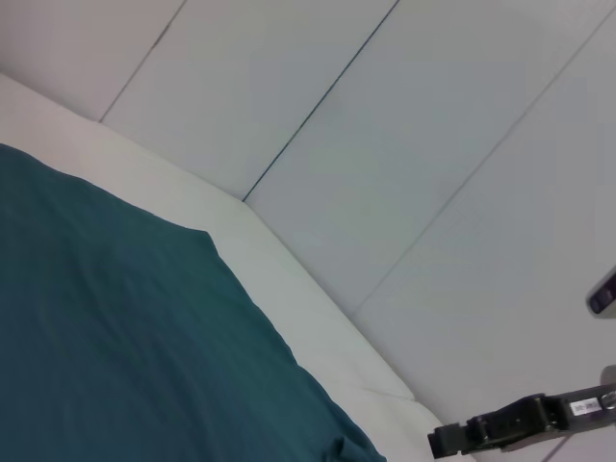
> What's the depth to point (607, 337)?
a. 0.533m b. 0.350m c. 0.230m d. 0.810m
d.
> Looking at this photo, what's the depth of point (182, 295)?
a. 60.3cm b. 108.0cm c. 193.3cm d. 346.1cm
a.
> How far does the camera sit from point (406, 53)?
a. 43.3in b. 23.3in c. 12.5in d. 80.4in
a.
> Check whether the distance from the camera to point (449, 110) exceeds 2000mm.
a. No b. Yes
a.
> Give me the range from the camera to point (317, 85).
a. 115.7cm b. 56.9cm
a.
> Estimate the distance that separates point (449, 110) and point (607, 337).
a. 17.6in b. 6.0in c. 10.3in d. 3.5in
a.
